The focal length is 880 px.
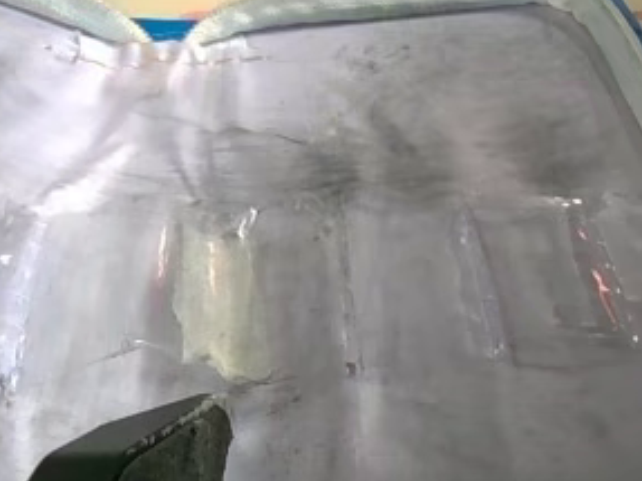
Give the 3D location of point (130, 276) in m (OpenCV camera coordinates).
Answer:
(-0.025, 0.005, 0.121)

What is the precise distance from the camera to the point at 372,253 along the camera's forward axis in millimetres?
124

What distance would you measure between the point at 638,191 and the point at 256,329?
6.1cm

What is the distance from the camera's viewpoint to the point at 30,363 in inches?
4.42

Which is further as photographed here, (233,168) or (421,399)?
(233,168)

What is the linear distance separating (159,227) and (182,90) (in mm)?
36

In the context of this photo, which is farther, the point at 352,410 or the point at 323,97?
the point at 323,97

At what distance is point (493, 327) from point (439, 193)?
2.7 cm

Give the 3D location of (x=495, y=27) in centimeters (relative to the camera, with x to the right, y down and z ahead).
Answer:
(3.2, -3.9, 16.5)

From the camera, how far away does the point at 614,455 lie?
0.10m

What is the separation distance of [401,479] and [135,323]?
1.58 inches

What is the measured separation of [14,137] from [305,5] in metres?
0.06

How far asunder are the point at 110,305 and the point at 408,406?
41mm

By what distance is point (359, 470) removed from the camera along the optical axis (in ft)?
0.33

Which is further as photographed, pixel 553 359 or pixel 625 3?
pixel 625 3

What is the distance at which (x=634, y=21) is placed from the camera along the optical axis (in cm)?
16.7

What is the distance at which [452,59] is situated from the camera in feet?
0.52

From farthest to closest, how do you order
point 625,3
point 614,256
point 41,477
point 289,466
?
point 625,3, point 614,256, point 289,466, point 41,477

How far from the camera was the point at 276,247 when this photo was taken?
12.5 centimetres

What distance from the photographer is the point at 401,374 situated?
0.357ft

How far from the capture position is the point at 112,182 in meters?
0.14

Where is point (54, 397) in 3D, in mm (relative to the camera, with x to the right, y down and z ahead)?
(-31, 19, 109)

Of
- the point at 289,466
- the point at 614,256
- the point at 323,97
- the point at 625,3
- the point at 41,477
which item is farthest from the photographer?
the point at 625,3
